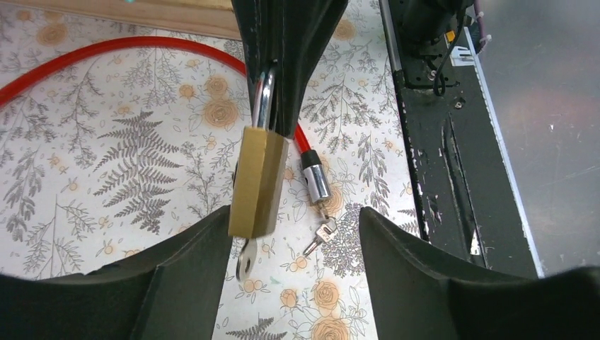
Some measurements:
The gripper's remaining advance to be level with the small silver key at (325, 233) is 87 mm.
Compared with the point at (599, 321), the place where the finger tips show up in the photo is higher.
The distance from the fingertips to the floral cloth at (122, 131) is 320 mm.
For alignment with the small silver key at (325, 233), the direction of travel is right.
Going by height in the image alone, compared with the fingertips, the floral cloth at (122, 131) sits higher.
